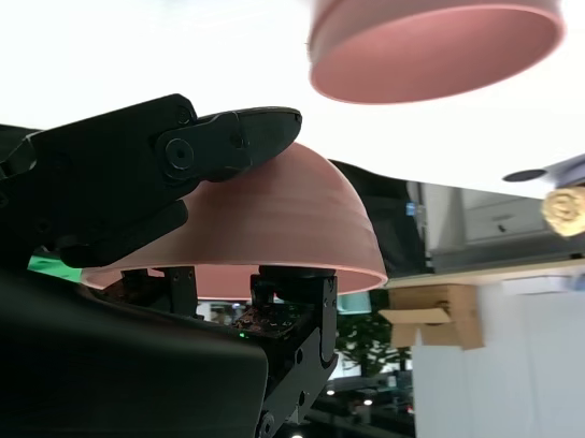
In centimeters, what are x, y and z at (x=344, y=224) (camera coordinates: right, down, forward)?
(1.6, 0.2, 13.6)

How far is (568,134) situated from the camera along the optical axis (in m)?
0.487

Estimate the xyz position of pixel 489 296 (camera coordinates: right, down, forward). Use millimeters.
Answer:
(955, 379, 2064)

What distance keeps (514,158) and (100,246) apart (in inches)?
22.88

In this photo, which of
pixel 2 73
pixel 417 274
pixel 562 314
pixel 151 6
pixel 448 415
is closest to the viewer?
pixel 151 6

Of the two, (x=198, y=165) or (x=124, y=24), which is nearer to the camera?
(x=198, y=165)

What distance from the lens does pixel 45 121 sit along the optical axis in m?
0.404

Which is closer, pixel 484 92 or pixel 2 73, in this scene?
pixel 2 73

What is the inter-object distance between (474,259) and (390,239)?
1026 mm

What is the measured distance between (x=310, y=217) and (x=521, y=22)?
6.44 inches

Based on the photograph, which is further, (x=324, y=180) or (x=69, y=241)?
(x=324, y=180)

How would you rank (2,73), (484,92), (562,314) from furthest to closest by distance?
(562,314), (484,92), (2,73)

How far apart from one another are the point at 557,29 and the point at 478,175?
46.5 centimetres

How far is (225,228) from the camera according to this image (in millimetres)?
120

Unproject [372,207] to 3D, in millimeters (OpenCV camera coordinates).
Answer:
(186, -26, 1002)

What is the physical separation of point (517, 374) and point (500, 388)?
0.115 metres

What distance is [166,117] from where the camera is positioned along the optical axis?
8.7 centimetres

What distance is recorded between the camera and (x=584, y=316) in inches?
69.02

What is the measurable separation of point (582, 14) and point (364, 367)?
4.028 m

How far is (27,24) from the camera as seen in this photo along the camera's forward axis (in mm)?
271

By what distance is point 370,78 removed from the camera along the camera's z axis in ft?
0.841

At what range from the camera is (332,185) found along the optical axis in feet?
0.466

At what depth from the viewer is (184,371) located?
0.069 meters
